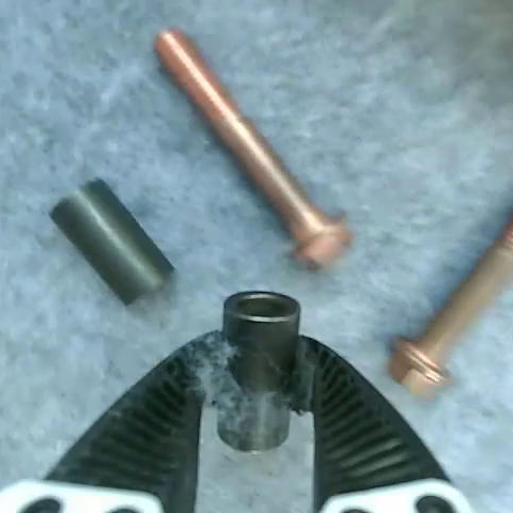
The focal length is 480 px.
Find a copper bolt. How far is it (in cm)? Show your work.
Position in the image: (321, 235)
Opposite edges: (176, 30), (335, 258)
Span in the image = sqrt((335 - 176)^2 + (258 - 30)^2) = 278 px
Actual span: about 7.3 cm
Distance = focal length * actual span / span in the image = 480 * 7.3 / 278 = 12.6 cm
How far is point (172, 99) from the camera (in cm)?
13.3
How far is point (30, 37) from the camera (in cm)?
13.2
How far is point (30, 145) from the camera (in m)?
0.141
